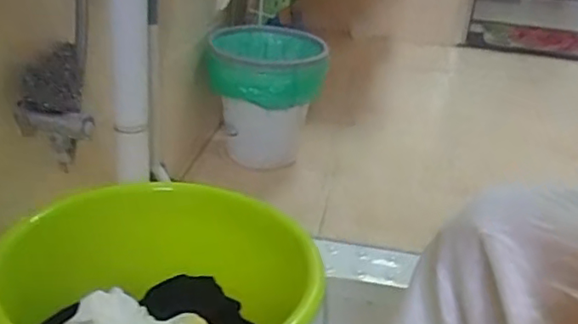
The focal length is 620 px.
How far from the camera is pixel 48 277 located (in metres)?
0.64

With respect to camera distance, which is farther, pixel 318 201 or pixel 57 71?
pixel 318 201

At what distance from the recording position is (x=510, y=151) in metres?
1.82

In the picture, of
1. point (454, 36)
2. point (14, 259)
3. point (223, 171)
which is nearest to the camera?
point (14, 259)

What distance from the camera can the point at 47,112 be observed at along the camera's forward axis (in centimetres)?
70.4

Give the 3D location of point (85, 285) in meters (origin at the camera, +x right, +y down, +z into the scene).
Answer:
(-0.221, 0.134, 0.671)

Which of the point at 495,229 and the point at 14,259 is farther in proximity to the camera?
the point at 14,259

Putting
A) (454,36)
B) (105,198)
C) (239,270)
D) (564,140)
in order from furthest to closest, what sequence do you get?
(454,36) > (564,140) > (239,270) > (105,198)

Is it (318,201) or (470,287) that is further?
(318,201)

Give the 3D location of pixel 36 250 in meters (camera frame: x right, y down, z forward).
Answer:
(-0.253, 0.089, 0.622)

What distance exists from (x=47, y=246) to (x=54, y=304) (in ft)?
0.22

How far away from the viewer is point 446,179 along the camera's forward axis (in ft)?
4.67

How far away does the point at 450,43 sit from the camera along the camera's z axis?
2414mm

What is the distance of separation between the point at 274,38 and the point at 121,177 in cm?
60.6

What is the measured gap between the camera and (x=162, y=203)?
2.363 ft

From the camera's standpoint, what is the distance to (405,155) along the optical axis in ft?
5.53

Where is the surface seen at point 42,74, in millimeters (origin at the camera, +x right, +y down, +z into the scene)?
(-275, -98, 697)

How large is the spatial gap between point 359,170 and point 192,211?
0.90 metres

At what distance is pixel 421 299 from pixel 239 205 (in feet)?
0.94

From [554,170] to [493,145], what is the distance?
186 millimetres

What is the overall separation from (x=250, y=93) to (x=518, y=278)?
3.001ft

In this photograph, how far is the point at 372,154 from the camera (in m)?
1.65

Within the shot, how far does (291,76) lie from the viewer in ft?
4.26
